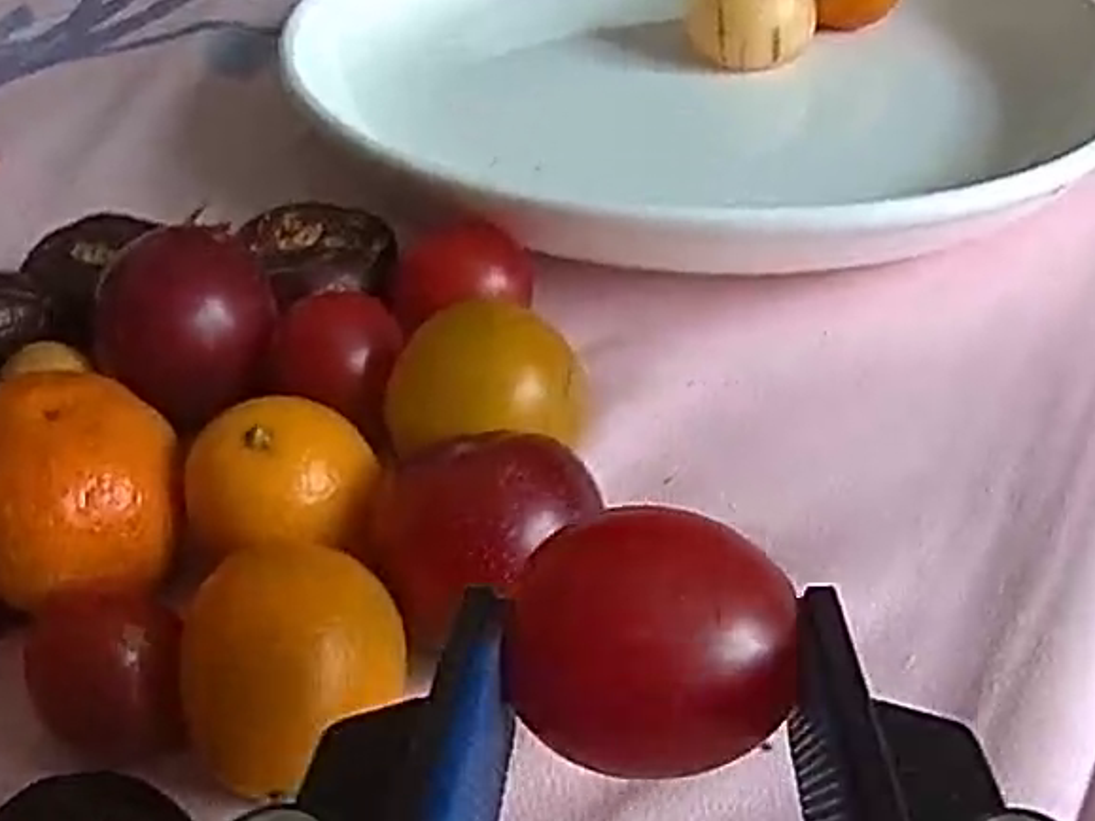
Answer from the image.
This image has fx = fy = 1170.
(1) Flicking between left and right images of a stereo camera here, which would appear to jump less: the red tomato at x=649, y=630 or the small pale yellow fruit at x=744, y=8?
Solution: The small pale yellow fruit.
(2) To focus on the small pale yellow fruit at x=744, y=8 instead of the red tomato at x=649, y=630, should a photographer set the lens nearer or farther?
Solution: Farther.
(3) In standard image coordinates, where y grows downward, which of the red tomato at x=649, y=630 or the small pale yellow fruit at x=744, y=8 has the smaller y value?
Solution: The small pale yellow fruit.
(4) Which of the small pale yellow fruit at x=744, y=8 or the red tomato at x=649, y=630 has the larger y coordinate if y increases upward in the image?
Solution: The small pale yellow fruit.
